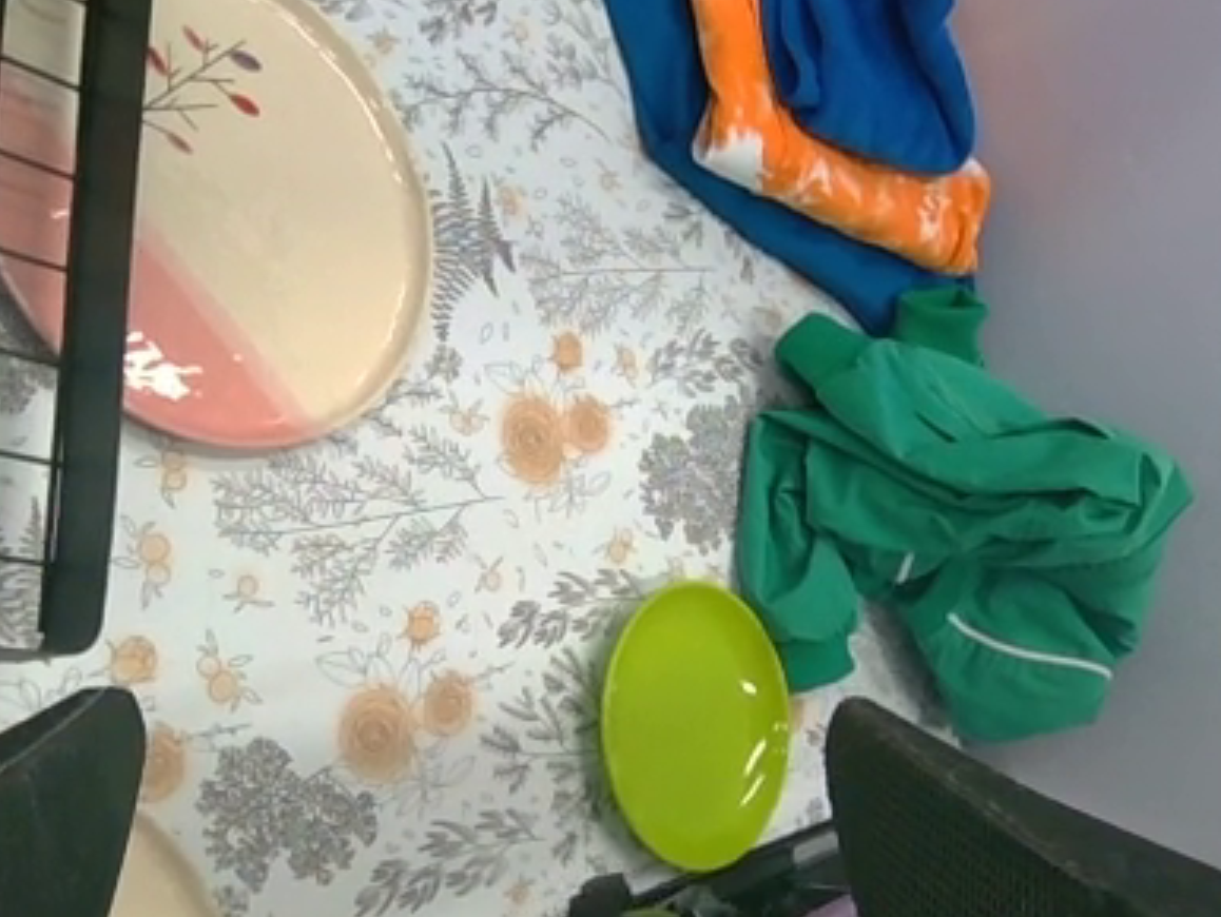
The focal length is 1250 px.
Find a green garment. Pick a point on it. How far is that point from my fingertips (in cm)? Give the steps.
Where the fingertips would meet: pixel (472, 718), depth ≈ 14.9 cm
Green garment: pixel (928, 494), depth ≈ 69.2 cm
Ahead = object depth - fingertip depth = 69.2 - 14.9 = 54.3 cm
Right of the fingertips ≈ 25.0 cm
Down from the fingertips ≈ -5.9 cm
Distance = √(ahead² + right² + down²) = √(54.3² + 25.0² + (-5.9)²) = 60.1 cm
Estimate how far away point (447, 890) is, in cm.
55.6
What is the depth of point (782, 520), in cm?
71.7
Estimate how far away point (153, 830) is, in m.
0.46
